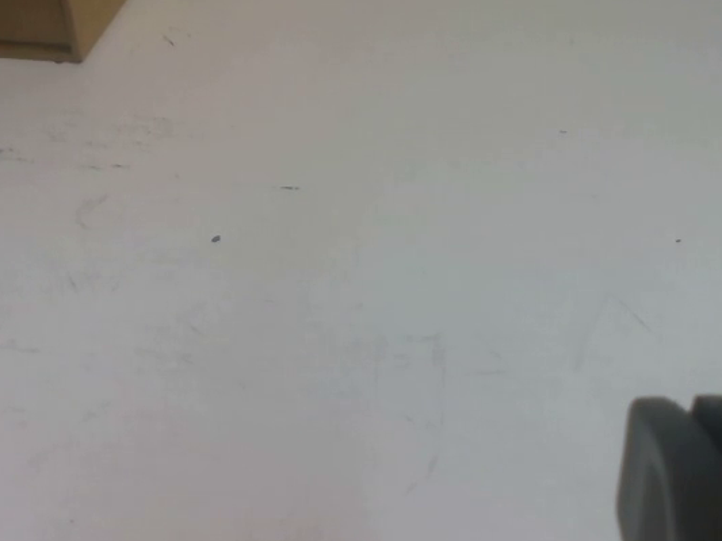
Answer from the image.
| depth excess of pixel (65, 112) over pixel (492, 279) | 86 mm |
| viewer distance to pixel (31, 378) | 283 mm |
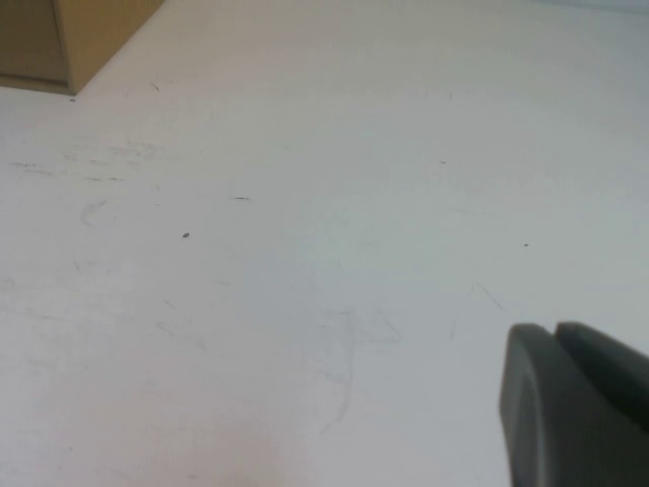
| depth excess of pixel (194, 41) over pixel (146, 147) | 136 mm |
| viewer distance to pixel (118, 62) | 499 mm |
